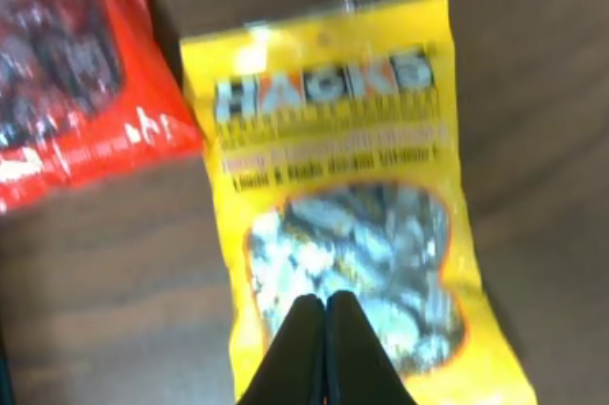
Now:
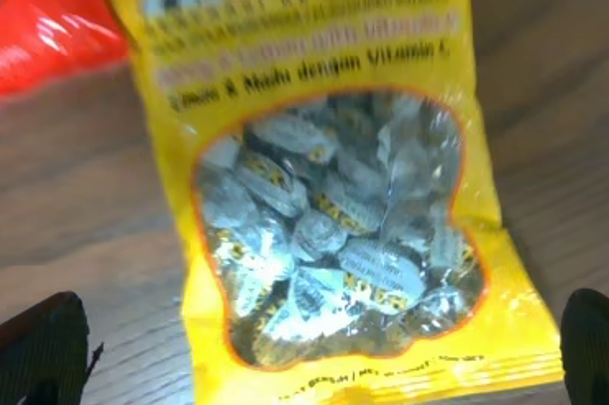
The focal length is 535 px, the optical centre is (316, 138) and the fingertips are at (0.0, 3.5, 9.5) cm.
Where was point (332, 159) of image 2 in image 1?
[350, 233]
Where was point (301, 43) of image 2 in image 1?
[331, 145]
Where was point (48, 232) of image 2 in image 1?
[128, 281]
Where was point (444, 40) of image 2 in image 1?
[436, 146]
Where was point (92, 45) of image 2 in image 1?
[176, 138]
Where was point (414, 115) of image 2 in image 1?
[413, 202]
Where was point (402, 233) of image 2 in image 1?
[403, 293]
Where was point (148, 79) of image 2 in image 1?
[216, 166]
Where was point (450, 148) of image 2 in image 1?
[440, 228]
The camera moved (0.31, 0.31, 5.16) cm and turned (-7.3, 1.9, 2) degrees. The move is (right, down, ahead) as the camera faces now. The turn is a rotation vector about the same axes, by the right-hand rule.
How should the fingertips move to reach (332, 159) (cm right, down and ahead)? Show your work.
Match in image 1: (350, 233)
Lens distortion: small
Corrected for the turn = (350, 233) rotated by (7.3, -1.9, -2) degrees = (334, 163)
Disparity in y = 163 − 159 = 4 px, too small to triangulate
Depth ≈ 15.9 cm
Right of the camera = (x − centre x) × depth ÷ focal length = (332 − 316) × 15.9 ÷ 535 = 0.5 cm
Down from the camera = (y − centre y) × depth ÷ focal length = (159 − 138) × 15.9 ÷ 535 = 0.6 cm
Offset = (right, down, depth) − fingertips = (0.5, 0.6, 15.9) − (0.0, 3.5, 9.5) = (0.5, -2.9, 6.4) cm
Is that point where the fingertips would close? no
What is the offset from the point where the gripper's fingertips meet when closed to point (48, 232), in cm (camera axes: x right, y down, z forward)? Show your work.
Match in image 1: (128, 281)
Lens distortion: small
Corrected for the turn = (128, 281) rotated by (7.3, -1.9, -2) degrees = (117, 218)
Disparity in x = 117 − 48 = 69 px
Pixels from centre = 117 − 316 = -199 px
Depth = (focal length × move right − pixels from centre × move ahead) ÷ disparity = (535 × 0.31 − (-199) × 5.16) ÷ 69 = (165.85 − (-1026.84)) ÷ 69 = 1192.69 ÷ 69 = 17.3 cm
Right of the camera = (x − centre x) × depth ÷ focal length = (48 − 316) × 17.3 ÷ 535 = -8.7 cm
Down from the camera = (y − centre y) × depth ÷ focal length = (232 − 138) × 17.3 ÷ 535 = 3.0 cm
Offset = (right, down, depth) − fingertips = (-8.7, 3.0, 17.3) − (0.0, 3.5, 9.5) = (-8.7, -0.5, 7.8) cm
Is that point where the fingertips would close? no
